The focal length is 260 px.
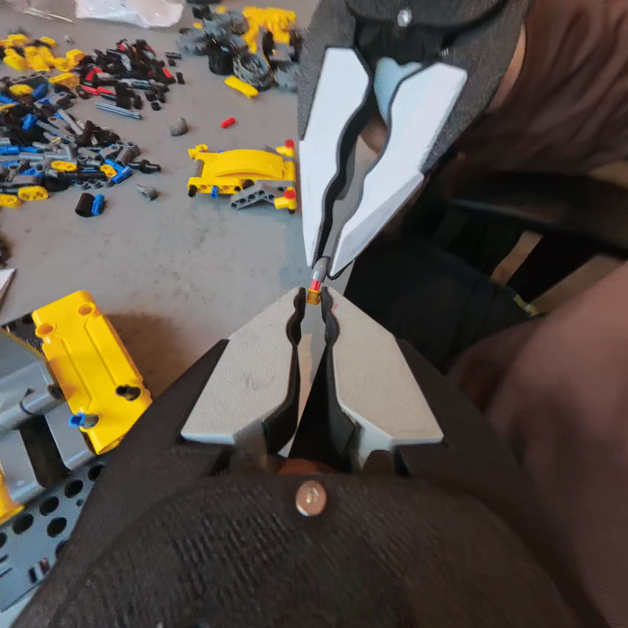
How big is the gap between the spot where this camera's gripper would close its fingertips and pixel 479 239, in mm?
732

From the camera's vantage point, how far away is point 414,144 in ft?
0.385

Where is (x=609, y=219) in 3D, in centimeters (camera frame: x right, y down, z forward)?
(27.3, -8.8, 24.4)

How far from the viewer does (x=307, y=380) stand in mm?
152

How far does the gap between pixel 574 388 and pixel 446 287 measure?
0.173 meters

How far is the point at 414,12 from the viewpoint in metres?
0.108

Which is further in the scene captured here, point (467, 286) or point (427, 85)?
point (467, 286)

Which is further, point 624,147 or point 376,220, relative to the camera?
point 624,147

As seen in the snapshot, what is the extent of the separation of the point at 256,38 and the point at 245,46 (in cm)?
1.6

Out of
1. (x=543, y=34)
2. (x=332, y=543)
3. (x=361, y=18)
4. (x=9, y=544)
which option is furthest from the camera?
(x=543, y=34)

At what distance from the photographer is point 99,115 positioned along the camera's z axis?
23.7cm

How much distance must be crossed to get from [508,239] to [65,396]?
87.8 centimetres

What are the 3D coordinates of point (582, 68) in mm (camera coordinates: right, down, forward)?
(165, -151, 162)

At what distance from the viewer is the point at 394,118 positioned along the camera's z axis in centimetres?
11.9

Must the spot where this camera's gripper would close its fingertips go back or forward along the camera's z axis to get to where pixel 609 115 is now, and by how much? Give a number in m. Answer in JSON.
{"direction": "forward", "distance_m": 0.029}

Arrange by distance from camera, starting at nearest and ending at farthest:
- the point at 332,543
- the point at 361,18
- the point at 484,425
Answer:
the point at 332,543 < the point at 484,425 < the point at 361,18

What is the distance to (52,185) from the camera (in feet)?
0.621

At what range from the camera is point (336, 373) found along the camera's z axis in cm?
8.2

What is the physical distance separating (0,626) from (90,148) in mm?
280

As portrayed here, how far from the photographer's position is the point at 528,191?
0.250m

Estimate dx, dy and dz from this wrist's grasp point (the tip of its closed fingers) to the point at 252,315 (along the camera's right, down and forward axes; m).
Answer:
(-0.038, 0.016, 0.014)

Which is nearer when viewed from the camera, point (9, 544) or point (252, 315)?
point (9, 544)

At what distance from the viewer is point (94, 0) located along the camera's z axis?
11.97 inches

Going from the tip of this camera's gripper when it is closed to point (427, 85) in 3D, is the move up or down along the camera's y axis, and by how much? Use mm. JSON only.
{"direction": "up", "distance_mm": 83}

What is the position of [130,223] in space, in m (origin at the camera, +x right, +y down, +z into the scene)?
(-0.130, -0.064, 0.187)

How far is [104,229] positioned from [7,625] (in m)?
0.197

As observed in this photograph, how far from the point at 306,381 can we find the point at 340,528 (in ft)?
0.348
